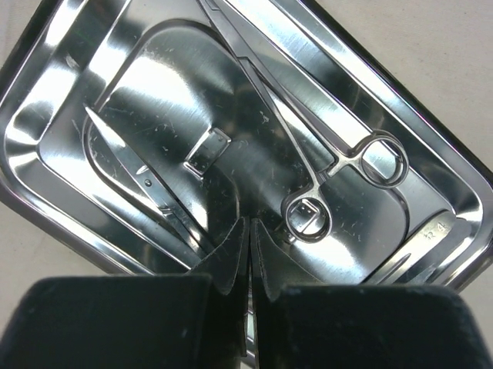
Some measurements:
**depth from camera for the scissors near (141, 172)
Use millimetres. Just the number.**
151

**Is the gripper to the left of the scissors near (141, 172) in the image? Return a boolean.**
false

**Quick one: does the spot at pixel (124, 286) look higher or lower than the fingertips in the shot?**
lower

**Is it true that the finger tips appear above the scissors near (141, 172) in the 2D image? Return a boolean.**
false

